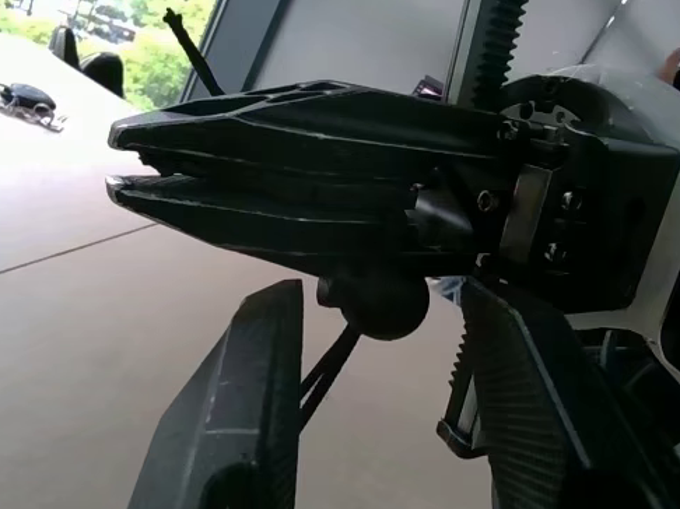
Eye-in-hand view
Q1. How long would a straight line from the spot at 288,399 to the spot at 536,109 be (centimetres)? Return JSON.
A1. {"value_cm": 9.3}

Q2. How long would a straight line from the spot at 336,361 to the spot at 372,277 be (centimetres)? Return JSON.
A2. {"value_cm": 3.5}

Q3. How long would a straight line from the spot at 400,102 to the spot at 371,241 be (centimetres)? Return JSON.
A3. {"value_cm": 2.6}

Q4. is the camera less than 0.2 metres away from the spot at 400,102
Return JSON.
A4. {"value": true}

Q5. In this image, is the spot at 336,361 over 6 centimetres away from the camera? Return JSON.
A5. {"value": true}

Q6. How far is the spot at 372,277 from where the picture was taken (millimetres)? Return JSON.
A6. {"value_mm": 107}

